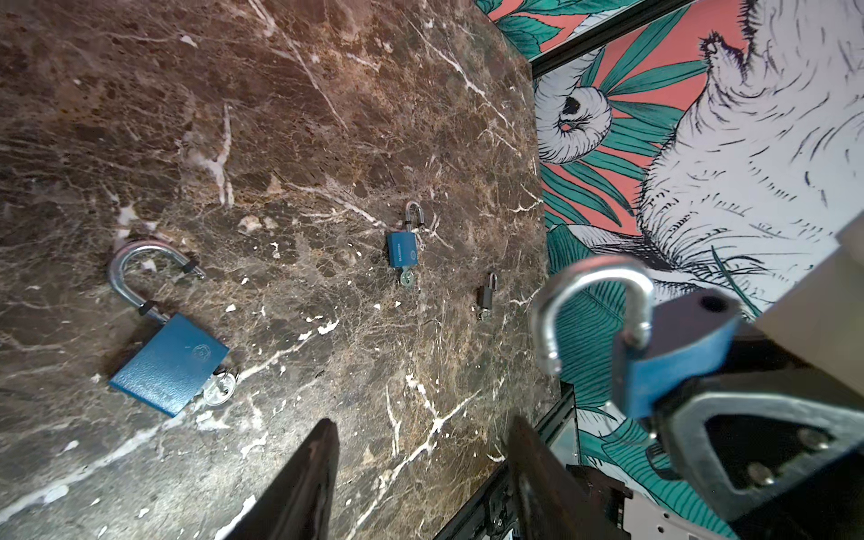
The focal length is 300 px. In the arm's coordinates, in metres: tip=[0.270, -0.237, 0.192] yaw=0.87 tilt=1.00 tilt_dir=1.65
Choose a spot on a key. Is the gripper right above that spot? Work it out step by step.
Key: at (219, 388)
Going straight down, the gripper lands at: (227, 369)
Offset right in the picture ≈ -0.006 m
Offset up in the picture ≈ -0.010 m
Picture right, in the arm's axes = (cos(yaw), sin(yaw)) = (cos(0.87), sin(0.87)) = (0.645, 0.764)
Picture up, in the arm's axes = (-sin(yaw), cos(yaw)) = (-0.764, 0.645)
Move = offset right × picture right + offset up × picture up = -0.006 × (0.645, 0.764) + (-0.010) × (-0.764, 0.645) = (0.004, -0.011) m
Target = tip + move = (0.270, -0.237) + (0.004, -0.011) = (0.274, -0.248) m
Distance to move = √(0.004² + (-0.011)²) = 0.012 m
Lined up (within 0.02 m)? 0.012 < 0.02, so yes
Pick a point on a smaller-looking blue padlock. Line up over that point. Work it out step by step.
Smaller-looking blue padlock: at (401, 250)
Going straight down, the gripper lands at: (227, 369)
Offset right in the picture ≈ 0.149 m
Offset up in the picture ≈ 0.098 m
Picture right, in the arm's axes = (cos(yaw), sin(yaw)) = (cos(0.87), sin(0.87)) = (0.645, 0.764)
Picture up, in the arm's axes = (-sin(yaw), cos(yaw)) = (-0.764, 0.645)
Move = offset right × picture right + offset up × picture up = 0.149 × (0.645, 0.764) + 0.098 × (-0.764, 0.645) = (0.021, 0.177) m
Target = tip + move = (0.270, -0.237) + (0.021, 0.177) = (0.291, -0.060) m
Distance to move = √(0.021² + 0.177²) = 0.178 m
Lined up before the move (within 0.02 m)? 0.178 ≥ 0.02, so no
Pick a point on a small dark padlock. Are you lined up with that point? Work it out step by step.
Small dark padlock: at (487, 298)
Going straight down, the gripper lands at: (227, 369)
Offset right in the picture ≈ 0.332 m
Offset up in the picture ≈ 0.058 m
Picture right, in the arm's axes = (cos(yaw), sin(yaw)) = (cos(0.87), sin(0.87)) = (0.645, 0.764)
Picture up, in the arm's axes = (-sin(yaw), cos(yaw)) = (-0.764, 0.645)
Move = offset right × picture right + offset up × picture up = 0.332 × (0.645, 0.764) + 0.058 × (-0.764, 0.645) = (0.170, 0.291) m
Target = tip + move = (0.270, -0.237) + (0.170, 0.291) = (0.440, 0.054) m
Distance to move = √(0.170² + 0.291²) = 0.337 m
Lined up (within 0.02 m)? 0.337 ≥ 0.02, so no
